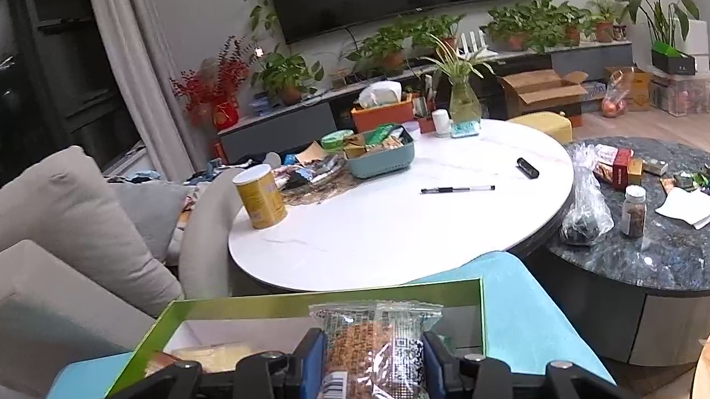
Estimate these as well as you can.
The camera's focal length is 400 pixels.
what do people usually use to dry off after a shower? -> a towel
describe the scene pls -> A gripper holds a clear packet of food over an open green-edged box, with cluttered round tables, a grey sofa and a row of potted plants behind.
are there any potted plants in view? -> yes, several
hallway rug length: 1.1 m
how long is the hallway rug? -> The hallway rug is 1.1 m long.
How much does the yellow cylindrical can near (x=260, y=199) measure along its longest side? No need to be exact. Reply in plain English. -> 0.13 meters or so.
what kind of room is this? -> a living room
